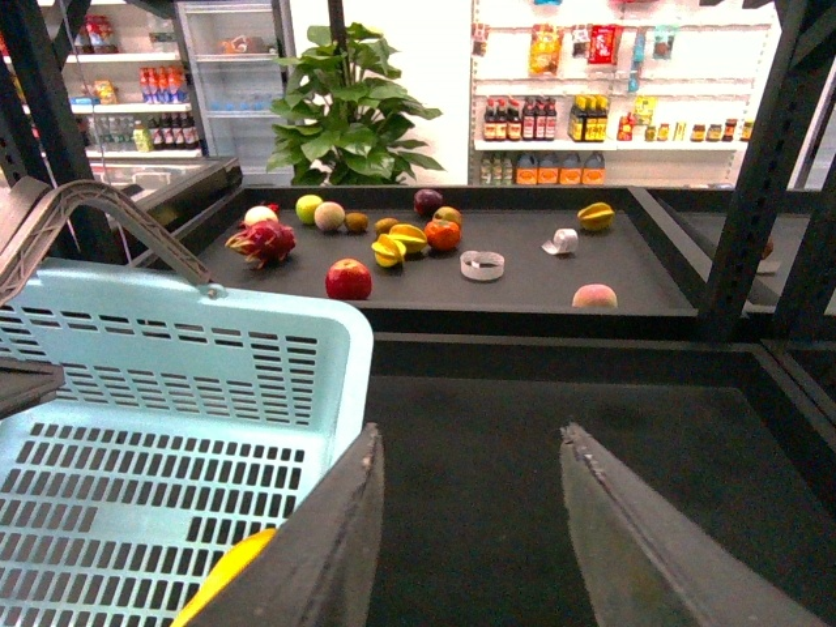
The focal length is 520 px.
Query: What advance is still needed to bring the fingertips level with the basket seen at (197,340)? (in metres)
Result: Approximately 0.280 m
Query: The basket sideways from the fingers: how far? (in metres)
Result: 0.188 m to the left
